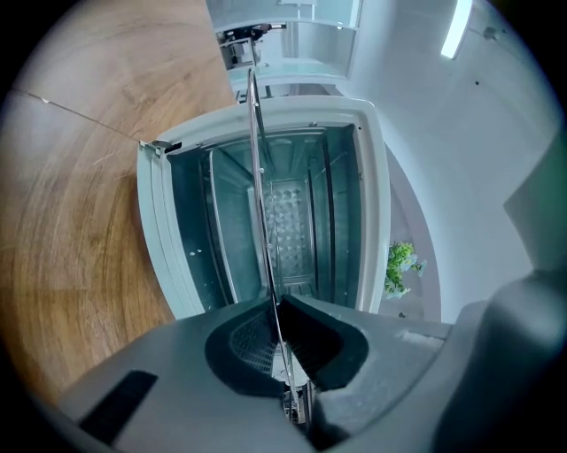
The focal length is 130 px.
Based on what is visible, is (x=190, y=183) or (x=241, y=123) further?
(x=190, y=183)

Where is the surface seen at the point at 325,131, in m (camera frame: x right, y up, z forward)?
(0.047, 0.105, 0.124)

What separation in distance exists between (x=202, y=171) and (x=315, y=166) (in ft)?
0.685

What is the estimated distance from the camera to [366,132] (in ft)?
0.347

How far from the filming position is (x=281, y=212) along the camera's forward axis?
37.4 cm

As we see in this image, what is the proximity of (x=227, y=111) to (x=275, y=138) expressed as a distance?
0.059 m

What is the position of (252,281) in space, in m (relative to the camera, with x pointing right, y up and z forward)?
(-0.066, -0.120, 0.278)

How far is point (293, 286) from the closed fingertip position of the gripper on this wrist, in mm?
297

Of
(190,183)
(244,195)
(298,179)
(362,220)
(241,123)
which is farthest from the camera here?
(298,179)

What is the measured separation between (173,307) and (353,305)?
226 mm

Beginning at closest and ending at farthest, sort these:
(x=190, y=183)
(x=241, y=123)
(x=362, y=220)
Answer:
(x=241, y=123) < (x=362, y=220) < (x=190, y=183)

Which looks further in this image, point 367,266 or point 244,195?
point 244,195

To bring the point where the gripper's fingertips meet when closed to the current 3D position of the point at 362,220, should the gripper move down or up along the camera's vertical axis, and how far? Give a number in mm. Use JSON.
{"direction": "up", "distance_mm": 60}

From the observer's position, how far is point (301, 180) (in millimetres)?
352

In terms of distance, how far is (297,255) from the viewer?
15.55 inches

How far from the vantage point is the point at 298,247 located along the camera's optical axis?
1.280ft

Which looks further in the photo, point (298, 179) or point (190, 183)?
point (298, 179)

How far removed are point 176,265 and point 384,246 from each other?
0.775 feet

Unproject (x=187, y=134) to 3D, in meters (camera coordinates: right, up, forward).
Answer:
(-0.102, 0.100, 0.109)

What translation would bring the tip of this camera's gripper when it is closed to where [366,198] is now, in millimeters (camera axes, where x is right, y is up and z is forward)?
(78, 83, 13)

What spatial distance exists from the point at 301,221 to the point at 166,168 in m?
0.324

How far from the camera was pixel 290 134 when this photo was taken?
0.428ft

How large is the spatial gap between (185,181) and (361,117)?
228 mm

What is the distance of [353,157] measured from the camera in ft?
0.414

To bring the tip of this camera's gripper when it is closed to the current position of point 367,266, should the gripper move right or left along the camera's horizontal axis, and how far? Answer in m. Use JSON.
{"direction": "right", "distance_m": 0.088}

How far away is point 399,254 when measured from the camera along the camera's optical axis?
0.661 feet

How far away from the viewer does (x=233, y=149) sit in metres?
0.147
